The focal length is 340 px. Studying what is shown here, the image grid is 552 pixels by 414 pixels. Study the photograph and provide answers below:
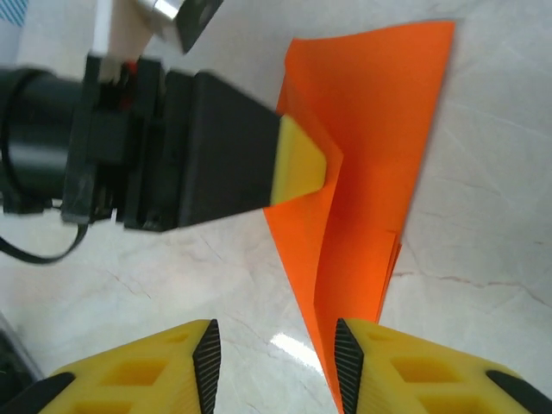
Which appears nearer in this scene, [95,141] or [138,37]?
[95,141]

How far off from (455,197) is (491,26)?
75mm

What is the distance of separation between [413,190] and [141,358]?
0.133 m

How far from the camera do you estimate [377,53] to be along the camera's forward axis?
6.70 inches

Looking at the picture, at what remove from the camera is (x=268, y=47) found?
21.9cm

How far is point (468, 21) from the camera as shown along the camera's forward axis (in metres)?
0.149

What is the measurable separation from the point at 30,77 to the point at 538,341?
0.725 ft

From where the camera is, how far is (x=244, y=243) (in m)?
0.216

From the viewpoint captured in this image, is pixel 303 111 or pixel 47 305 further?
pixel 47 305

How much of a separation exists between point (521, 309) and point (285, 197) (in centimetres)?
10.0

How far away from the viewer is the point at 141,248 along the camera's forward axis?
284 mm

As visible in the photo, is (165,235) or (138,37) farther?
(165,235)

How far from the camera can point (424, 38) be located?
0.157m

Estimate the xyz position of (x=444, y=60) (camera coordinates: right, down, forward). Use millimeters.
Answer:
(77, -66, 151)

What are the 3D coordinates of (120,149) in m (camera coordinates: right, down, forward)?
(-0.051, -0.020, 0.112)

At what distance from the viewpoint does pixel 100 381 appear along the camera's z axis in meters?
0.061

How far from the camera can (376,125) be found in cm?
16.8

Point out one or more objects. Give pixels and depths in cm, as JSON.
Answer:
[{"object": "paper", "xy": [371, 172], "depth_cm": 16.7}]
